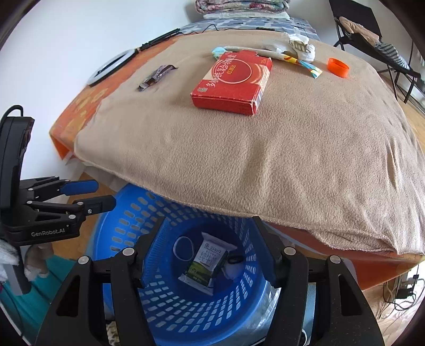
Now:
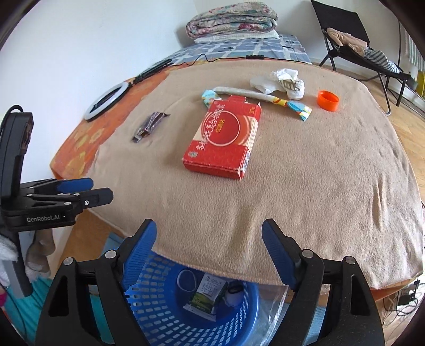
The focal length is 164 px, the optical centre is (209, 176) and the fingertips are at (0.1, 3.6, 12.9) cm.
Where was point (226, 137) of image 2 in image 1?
[238, 77]
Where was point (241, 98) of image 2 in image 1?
[252, 52]
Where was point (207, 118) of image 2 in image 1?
[218, 64]
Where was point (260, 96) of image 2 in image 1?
[271, 53]
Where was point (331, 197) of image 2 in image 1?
[347, 143]
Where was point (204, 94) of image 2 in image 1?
[214, 50]
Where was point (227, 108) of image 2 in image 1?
[239, 57]
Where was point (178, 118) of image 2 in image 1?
[187, 69]
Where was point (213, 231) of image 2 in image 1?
[222, 163]
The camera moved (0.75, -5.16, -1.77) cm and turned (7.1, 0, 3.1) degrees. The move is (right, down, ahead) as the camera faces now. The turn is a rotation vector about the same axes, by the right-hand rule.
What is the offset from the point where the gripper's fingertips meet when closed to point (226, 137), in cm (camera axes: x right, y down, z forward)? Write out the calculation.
Match in image 1: (238, 77)
Lens distortion: too large to triangulate
Estimated depth ≈ 20.5 cm
Right of the camera = (x − centre x) × depth ÷ focal length = (226 − 209) × 20.5 ÷ 164 = 2.1 cm
Down from the camera = (y − centre y) × depth ÷ focal length = (137 − 176) × 20.5 ÷ 164 = -4.9 cm
From the fingertips = (right, down, depth) − fingertips = (2.1, -4.9, 20.5) − (0.1, 3.6, 12.9) = (2.0, -8.5, 7.6) cm
Would the fingertips close on that exact spot? no
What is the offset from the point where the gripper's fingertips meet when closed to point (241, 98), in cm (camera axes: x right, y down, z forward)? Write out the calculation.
Match in image 1: (252, 52)
Lens distortion: too large to triangulate
Estimated depth ≈ 24.8 cm
Right of the camera ≈ 5.4 cm
Down from the camera ≈ -13.1 cm
From the fingertips = (right, down, depth) − fingertips = (5.4, -13.1, 24.8) − (0.1, 3.6, 12.9) = (5.3, -16.7, 11.9) cm
Would the fingertips close on that exact spot? no
